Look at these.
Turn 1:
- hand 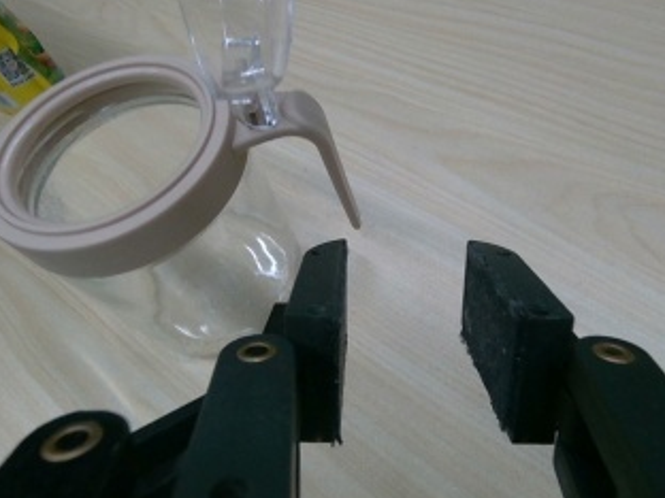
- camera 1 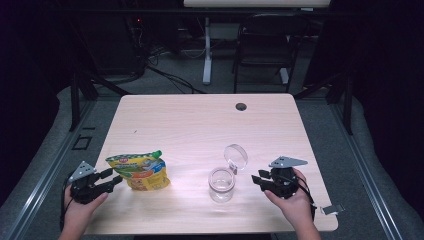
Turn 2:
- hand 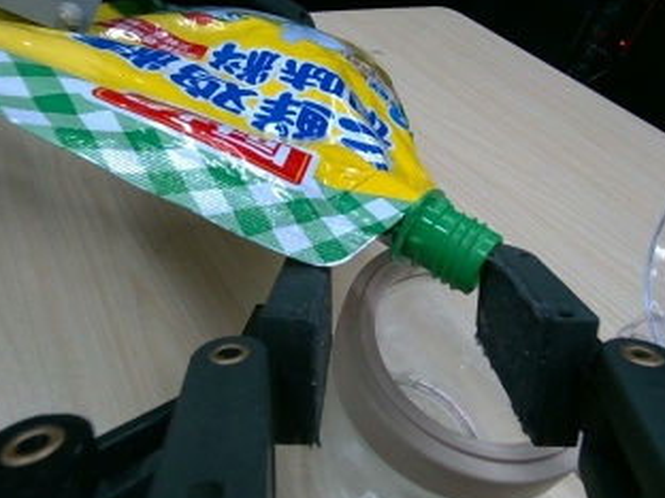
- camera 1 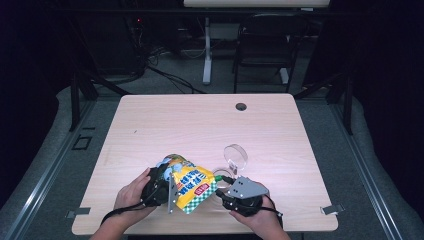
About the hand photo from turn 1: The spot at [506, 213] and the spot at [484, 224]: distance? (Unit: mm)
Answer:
approx. 12 millimeters
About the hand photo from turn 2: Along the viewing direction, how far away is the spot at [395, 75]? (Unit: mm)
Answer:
approx. 458 millimeters
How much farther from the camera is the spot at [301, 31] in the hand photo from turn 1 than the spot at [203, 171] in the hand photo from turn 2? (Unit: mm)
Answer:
204 millimeters
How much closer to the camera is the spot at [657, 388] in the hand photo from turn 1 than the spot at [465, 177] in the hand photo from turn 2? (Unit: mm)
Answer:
292 millimeters
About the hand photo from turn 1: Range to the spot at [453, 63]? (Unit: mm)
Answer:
approx. 273 millimeters
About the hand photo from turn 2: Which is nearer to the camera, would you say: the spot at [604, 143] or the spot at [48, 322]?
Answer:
the spot at [48, 322]
